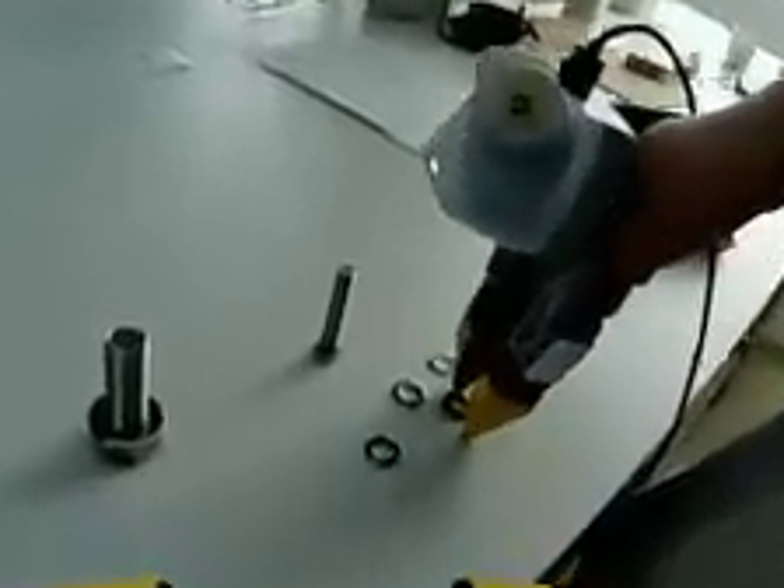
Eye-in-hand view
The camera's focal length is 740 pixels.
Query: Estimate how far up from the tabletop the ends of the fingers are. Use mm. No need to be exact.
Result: The tips are 175 millimetres up.
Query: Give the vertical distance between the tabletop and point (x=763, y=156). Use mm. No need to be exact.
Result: It's 205 millimetres up.
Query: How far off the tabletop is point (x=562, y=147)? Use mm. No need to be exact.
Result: Its height is 187 millimetres.
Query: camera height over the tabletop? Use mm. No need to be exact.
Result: It's 287 millimetres up.
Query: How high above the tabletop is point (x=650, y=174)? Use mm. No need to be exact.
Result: Its height is 177 millimetres.
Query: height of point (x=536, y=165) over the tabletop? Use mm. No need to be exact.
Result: It's 178 millimetres up.
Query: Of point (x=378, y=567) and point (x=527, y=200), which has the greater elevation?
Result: It's point (x=527, y=200).
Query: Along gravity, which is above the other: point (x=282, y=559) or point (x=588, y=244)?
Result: Point (x=588, y=244) is higher.
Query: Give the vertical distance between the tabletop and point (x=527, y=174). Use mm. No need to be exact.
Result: Its height is 173 millimetres.
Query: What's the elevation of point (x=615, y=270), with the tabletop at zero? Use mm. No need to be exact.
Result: It's 134 millimetres up.
